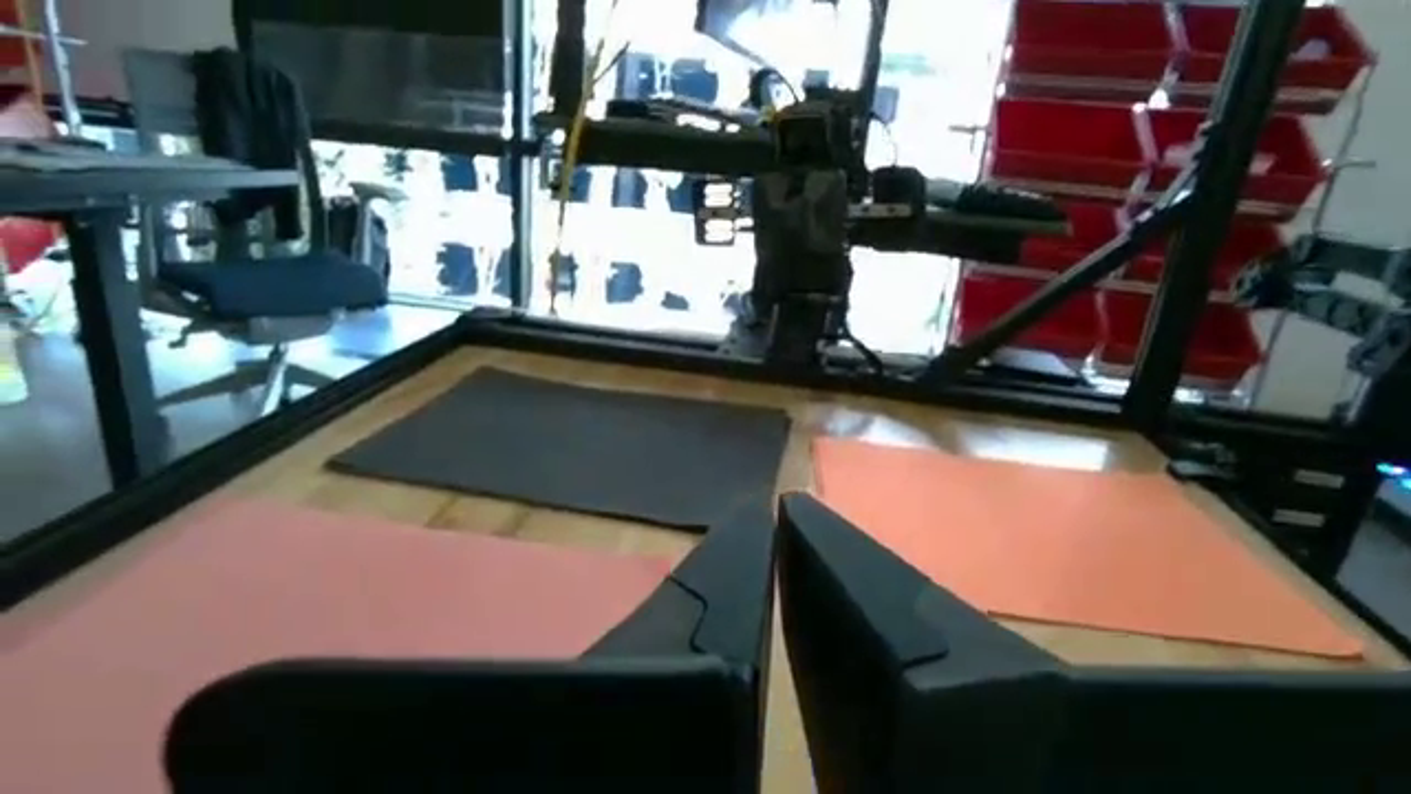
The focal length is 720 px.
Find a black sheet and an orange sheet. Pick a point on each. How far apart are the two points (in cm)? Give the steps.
Black sheet: at (653, 459), depth ≈ 55.8 cm
Orange sheet: at (1054, 543), depth ≈ 49.8 cm
Offset across the image ≈ 29.1 cm
Depth offset = 55.8 - 49.8 = 6.0 cm
Distance = √(offset across the image² + depth offset²) = √(29.1² + 6.0²) = 29.7 cm
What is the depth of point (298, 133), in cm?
223.9
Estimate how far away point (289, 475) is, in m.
0.481
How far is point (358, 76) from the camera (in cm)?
274.8
